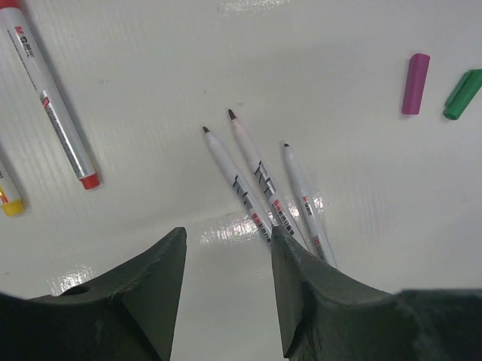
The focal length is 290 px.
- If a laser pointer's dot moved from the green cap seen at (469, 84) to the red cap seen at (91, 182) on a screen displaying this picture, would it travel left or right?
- left
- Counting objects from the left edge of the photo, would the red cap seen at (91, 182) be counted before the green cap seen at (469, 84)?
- yes
